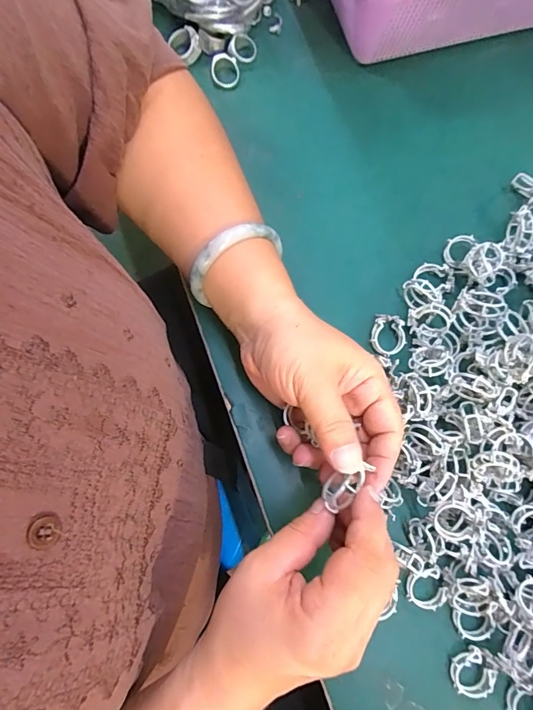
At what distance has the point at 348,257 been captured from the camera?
0.33m

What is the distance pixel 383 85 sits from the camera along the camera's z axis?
0.38 m

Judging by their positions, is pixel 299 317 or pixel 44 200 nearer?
pixel 44 200

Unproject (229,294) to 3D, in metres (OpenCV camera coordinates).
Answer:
(-0.023, -0.037, 0.258)

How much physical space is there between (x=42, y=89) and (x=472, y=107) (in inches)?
13.48

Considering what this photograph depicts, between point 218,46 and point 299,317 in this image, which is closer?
point 299,317

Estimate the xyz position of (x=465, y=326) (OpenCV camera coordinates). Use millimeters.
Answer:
(147, -20, 297)

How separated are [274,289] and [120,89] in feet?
0.44

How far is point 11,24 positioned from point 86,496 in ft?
0.65

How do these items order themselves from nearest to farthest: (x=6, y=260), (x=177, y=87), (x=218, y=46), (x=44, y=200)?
1. (x=6, y=260)
2. (x=44, y=200)
3. (x=177, y=87)
4. (x=218, y=46)

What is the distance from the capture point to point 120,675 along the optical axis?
0.18m

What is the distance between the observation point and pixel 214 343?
12.06 inches

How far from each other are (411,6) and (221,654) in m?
0.43

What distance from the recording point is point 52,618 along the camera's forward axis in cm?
15.2

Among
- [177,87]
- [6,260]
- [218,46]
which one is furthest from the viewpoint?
[218,46]

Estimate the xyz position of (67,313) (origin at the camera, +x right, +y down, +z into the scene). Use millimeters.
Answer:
(-85, -17, 178)

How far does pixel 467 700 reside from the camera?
24.1cm

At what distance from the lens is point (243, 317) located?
25.5 centimetres

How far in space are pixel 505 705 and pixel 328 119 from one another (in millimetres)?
461

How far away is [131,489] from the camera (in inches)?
7.62

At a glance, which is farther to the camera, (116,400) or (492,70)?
(492,70)

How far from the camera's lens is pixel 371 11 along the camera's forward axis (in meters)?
0.31

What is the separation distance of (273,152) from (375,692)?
41.0 centimetres
